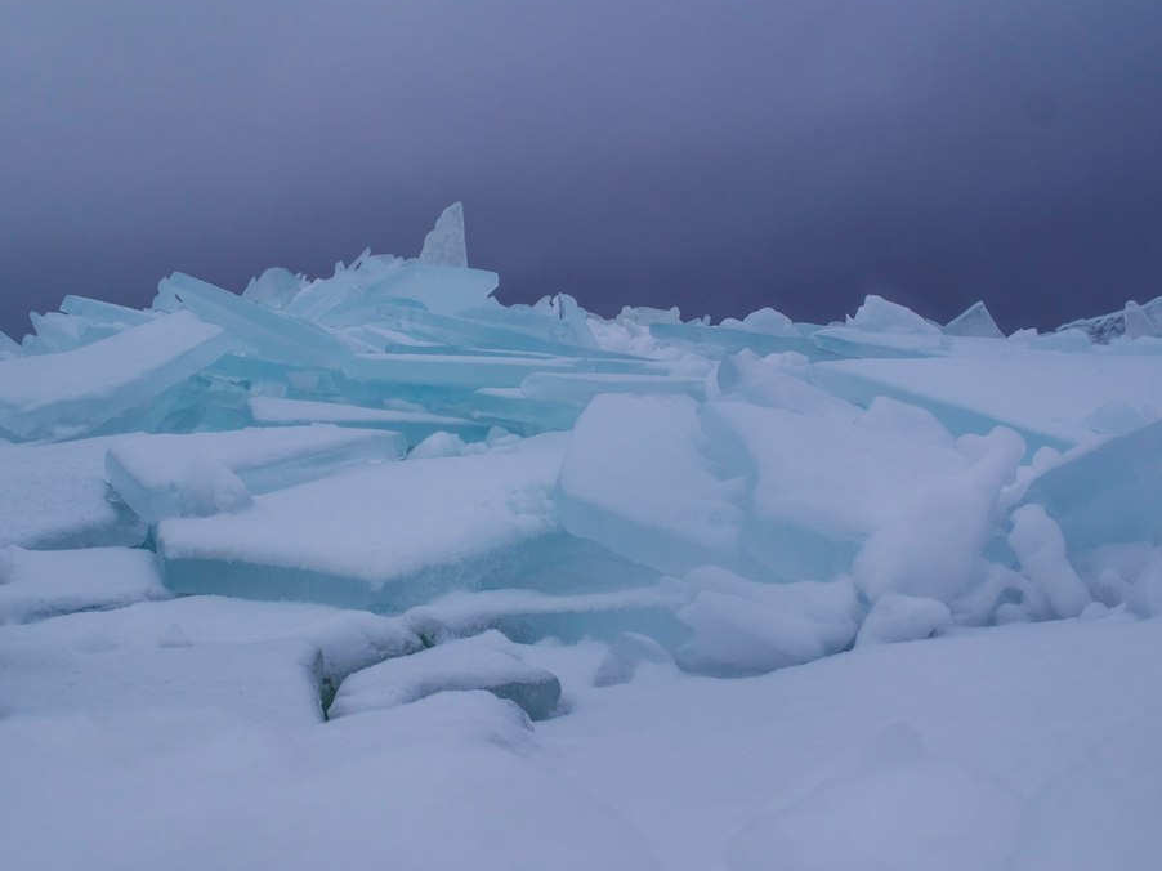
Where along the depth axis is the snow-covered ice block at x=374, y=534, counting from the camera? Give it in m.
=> 3.162 m
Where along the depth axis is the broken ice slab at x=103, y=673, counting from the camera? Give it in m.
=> 2.012 m
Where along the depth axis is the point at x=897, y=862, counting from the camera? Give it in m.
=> 1.162 m
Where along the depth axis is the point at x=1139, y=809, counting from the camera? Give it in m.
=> 1.082 m
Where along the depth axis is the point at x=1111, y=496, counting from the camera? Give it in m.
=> 2.646 m
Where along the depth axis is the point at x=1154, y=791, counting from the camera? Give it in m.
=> 1.084 m
